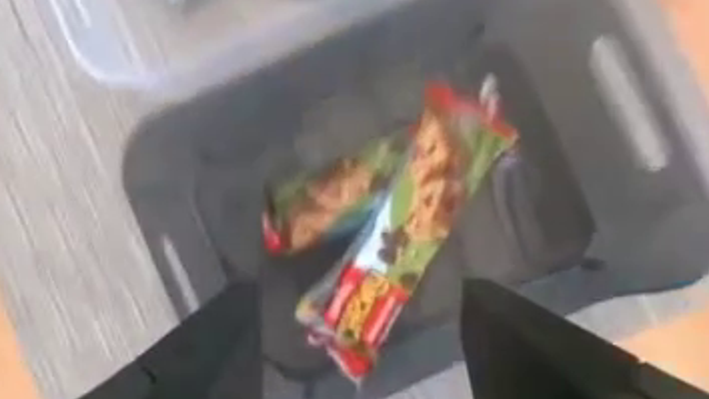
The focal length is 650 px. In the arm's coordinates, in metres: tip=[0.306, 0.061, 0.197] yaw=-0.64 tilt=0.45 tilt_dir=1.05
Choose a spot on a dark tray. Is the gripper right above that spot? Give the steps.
Dark tray: at (587, 225)
Spot straight below the gripper: (337, 283)
Offset right in the image: about 0.119 m
Offset up in the image: about 0.026 m
Image right, in the arm's axes = (cos(yaw), sin(yaw)) = (cos(-0.64), sin(-0.64)) = (0.802, -0.597)
Image up, in the arm's axes = (-sin(yaw), cos(yaw)) = (0.597, 0.802)
Move = offset right * image right + offset up * image up = 0.119 * (0.802, -0.597) + 0.026 * (0.597, 0.802) = (0.111, -0.050) m
Goal = tip + move = (0.306, 0.061) + (0.111, -0.050) = (0.417, 0.011) m
Length of the move = sqrt(0.111^2 + (-0.050)^2) = 0.122 m
Lined up (within 0.02 m)? 0.122 >= 0.02, so no
